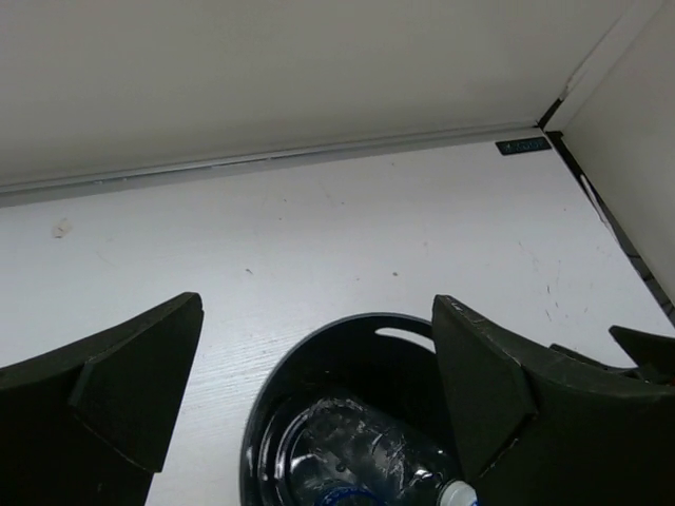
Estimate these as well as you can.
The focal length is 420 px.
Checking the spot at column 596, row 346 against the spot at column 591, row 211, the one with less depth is the spot at column 596, row 346.
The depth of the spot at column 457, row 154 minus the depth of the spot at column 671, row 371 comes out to 0.303 m.
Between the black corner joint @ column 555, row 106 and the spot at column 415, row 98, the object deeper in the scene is the black corner joint @ column 555, row 106.
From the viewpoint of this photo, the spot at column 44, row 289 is 0.525 m away.
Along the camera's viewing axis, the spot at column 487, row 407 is 0.097 m out.
